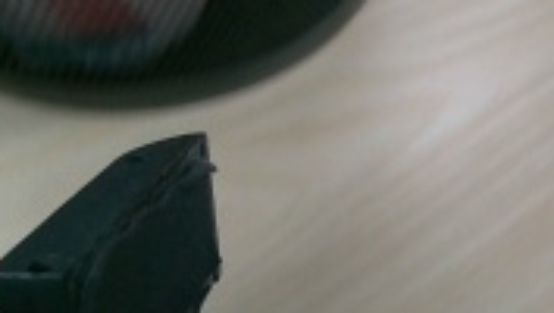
**Question:** How far is point [311, 136] from where the picture was taken?
**Answer:** Close to 0.235 meters.

**Question:** How far away from the viewer does point [511, 289] sit?
**Answer:** Estimated at 0.203 meters.

**Question:** Tell me the distance from the camera to point [480, 305].
**Answer:** Its depth is about 0.201 meters.

**Question:** Tell me how much more distant point [327, 42] is than point [277, 255].
**Answer:** 0.040 meters, approximately.

**Question:** please estimate depth for point [208, 39]
**Answer:** I'd estimate 0.220 meters.

**Question:** Point [405, 73]: more than 0.1 meters from the lens or not? Reply YES or NO.
**Answer:** YES.

